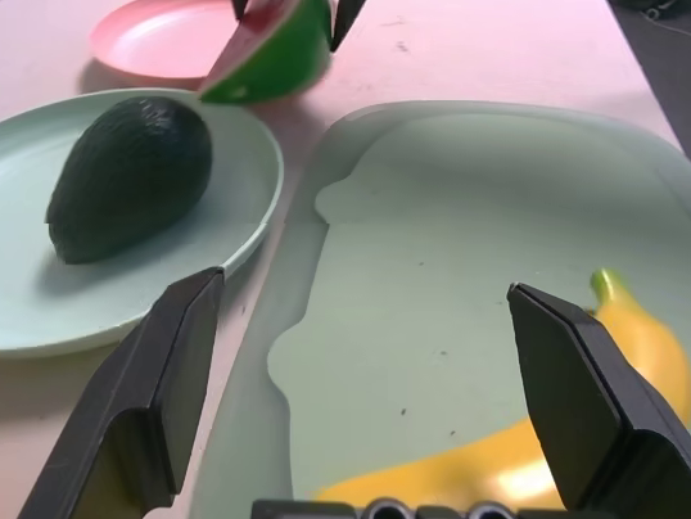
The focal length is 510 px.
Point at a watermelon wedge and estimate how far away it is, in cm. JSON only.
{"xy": [278, 52], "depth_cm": 28.4}
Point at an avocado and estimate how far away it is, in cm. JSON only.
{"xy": [138, 168], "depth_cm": 22.0}
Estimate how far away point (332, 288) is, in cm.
23.0
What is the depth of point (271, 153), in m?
0.266
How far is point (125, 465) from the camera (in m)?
0.080
